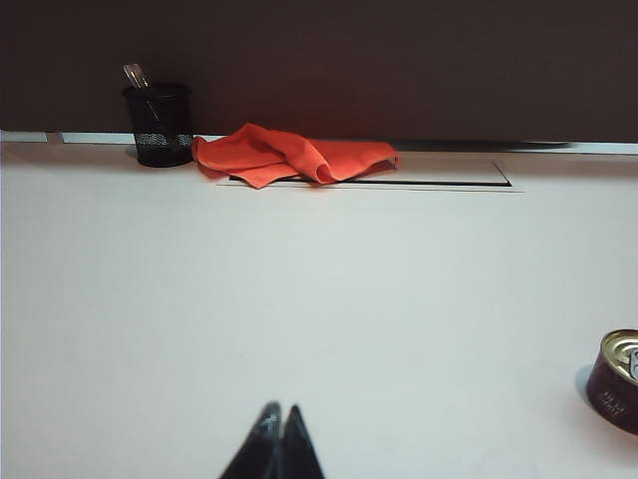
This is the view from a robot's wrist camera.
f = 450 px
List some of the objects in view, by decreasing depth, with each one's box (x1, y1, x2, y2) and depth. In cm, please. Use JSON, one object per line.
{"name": "red cloth", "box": [192, 124, 397, 189], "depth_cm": 66.6}
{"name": "black mesh pen holder", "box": [123, 83, 193, 168], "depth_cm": 64.1}
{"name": "small tin can", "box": [586, 329, 638, 435], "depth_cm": 27.2}

